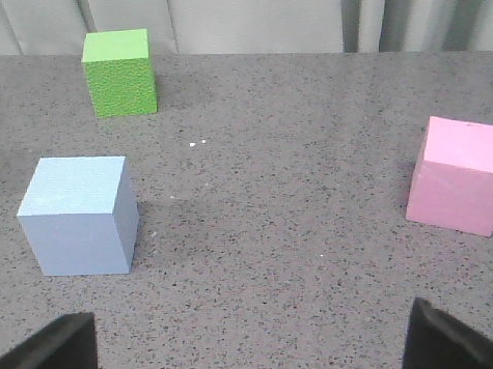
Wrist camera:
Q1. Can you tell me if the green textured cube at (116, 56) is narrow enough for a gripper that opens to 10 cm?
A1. yes

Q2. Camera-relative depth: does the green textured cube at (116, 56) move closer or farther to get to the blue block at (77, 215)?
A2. closer

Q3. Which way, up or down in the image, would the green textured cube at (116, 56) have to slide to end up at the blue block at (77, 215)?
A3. down

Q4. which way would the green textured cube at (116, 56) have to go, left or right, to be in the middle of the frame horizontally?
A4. right

